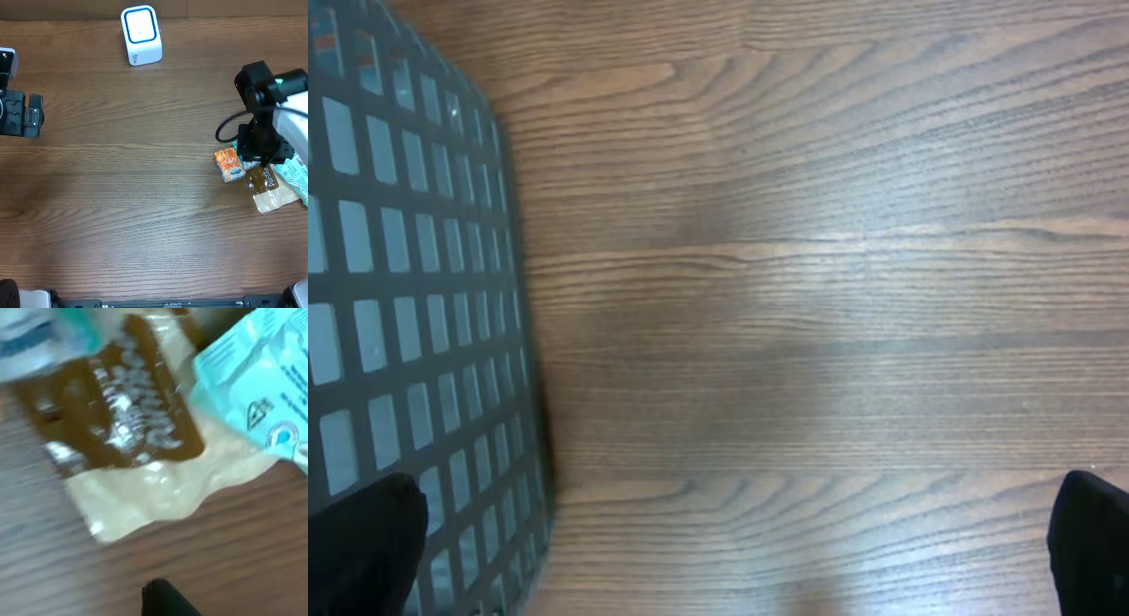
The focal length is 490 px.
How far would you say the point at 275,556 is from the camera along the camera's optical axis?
0.281 metres

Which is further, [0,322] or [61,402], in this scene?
[61,402]

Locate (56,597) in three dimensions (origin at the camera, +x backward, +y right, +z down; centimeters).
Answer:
(-25.3, -5.0, 6.9)

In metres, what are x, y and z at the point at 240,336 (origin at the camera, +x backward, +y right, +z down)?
(-0.154, 0.026, -0.039)

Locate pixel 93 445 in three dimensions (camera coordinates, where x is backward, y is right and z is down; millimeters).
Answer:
(-197, -25, -7)

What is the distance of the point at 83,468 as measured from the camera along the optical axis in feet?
0.685

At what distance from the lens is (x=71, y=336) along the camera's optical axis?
0.462 ft

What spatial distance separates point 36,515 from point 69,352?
0.334 ft

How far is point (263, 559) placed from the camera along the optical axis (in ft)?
0.918

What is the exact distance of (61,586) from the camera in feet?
0.820

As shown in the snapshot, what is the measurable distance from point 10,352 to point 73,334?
0.071 ft

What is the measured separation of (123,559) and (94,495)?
4.6cm

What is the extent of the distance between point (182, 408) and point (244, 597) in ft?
0.478

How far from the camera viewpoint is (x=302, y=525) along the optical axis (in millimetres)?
275

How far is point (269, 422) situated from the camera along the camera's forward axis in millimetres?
178

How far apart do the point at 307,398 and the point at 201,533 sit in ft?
0.340

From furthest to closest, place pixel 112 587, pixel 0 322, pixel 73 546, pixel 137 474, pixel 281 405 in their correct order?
pixel 112 587
pixel 73 546
pixel 137 474
pixel 281 405
pixel 0 322

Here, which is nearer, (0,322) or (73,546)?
(0,322)

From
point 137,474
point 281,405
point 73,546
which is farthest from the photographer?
point 73,546

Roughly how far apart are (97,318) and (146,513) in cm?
11.6

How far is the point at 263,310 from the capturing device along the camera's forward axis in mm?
150

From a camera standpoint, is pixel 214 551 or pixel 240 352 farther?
pixel 214 551

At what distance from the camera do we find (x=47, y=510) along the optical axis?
0.224 meters
